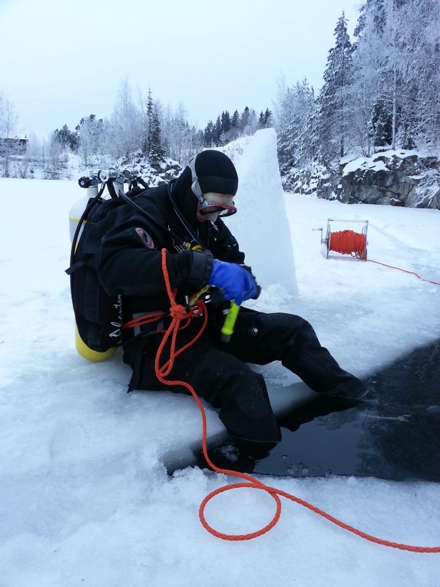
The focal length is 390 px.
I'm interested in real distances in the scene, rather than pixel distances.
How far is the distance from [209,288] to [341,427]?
3.25 ft

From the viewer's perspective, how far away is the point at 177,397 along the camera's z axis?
2205 millimetres

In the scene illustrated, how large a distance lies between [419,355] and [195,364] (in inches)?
71.5

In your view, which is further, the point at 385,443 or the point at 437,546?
the point at 385,443

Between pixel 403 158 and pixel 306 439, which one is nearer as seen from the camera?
pixel 306 439

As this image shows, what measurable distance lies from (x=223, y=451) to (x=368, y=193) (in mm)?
22015

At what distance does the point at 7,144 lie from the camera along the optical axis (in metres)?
36.8

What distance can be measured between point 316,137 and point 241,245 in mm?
29930

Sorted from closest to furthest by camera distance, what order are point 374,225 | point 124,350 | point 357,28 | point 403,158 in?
point 124,350, point 374,225, point 403,158, point 357,28

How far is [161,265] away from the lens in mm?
1878

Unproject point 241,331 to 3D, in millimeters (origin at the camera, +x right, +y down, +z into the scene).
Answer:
(128, 228, 2373)

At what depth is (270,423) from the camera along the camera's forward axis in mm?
1840

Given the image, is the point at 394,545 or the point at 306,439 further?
the point at 306,439

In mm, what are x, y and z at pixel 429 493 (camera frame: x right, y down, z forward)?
(850, 810, 1601)

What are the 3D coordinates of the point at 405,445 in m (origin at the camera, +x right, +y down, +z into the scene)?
(0.88, 0.72, 1.88)

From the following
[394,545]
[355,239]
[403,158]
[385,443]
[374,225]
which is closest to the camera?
[394,545]

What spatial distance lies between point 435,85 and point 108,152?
40.8 metres

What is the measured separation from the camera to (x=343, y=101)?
88.9 feet

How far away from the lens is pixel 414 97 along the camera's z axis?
70.8 feet

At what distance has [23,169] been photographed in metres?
53.8

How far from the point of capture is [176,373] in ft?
6.78

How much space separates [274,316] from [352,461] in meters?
0.90

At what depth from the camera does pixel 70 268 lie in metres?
2.13
